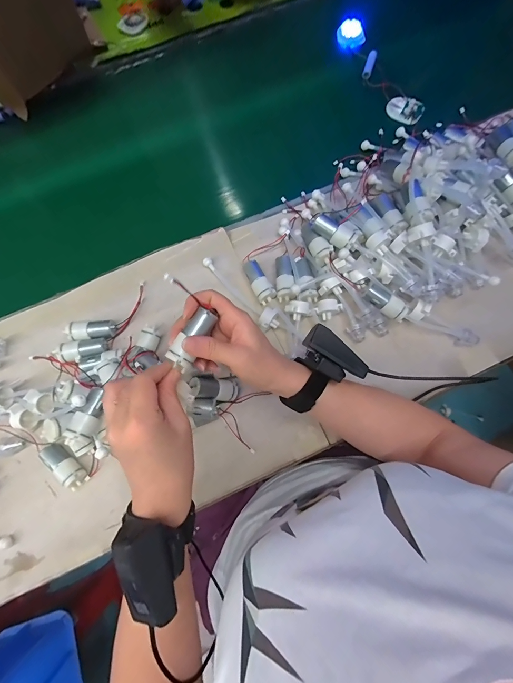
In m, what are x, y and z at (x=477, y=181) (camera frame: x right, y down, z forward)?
(0.304, -0.219, 0.435)

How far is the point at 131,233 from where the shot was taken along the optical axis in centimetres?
98.4

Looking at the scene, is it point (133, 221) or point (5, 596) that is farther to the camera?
point (133, 221)

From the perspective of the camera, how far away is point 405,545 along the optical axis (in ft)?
0.679

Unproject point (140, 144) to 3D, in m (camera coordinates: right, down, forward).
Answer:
(-0.303, -0.516, 0.832)

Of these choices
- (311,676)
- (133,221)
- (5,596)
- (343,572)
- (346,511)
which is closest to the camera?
(311,676)

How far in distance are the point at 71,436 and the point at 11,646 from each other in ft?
1.767

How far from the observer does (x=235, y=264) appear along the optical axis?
0.464 metres

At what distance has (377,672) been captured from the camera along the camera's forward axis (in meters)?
0.156

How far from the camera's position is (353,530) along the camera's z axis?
22.6 cm

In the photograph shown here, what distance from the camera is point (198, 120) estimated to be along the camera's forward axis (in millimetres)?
793

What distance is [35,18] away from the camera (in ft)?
1.625

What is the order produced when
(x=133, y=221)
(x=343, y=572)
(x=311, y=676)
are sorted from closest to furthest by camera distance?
1. (x=311, y=676)
2. (x=343, y=572)
3. (x=133, y=221)

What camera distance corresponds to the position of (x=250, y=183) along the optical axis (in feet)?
2.912

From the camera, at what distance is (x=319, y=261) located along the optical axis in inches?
16.76

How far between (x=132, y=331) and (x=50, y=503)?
0.772 ft

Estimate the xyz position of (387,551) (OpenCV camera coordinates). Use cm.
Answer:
(8.6, 13.7, 20.7)

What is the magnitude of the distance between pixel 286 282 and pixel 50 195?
0.768 metres

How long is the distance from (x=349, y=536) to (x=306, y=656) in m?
0.072

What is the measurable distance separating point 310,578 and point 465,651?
0.084m

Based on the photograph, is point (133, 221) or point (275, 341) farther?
point (133, 221)

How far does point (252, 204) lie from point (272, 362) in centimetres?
75.9

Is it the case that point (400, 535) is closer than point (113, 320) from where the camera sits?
Yes
